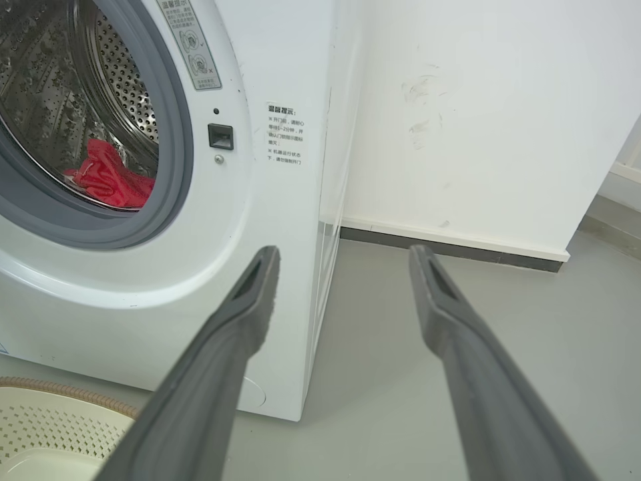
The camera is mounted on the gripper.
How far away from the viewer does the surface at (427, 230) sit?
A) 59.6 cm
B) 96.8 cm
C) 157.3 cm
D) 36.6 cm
B)
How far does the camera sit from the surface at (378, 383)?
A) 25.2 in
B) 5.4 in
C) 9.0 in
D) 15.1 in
A)
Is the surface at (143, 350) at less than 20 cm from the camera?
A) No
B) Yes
A)
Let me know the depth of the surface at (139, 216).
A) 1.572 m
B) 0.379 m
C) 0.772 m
B)
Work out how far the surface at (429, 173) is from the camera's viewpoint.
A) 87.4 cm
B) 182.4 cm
A)
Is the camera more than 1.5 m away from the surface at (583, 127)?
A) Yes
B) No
B)
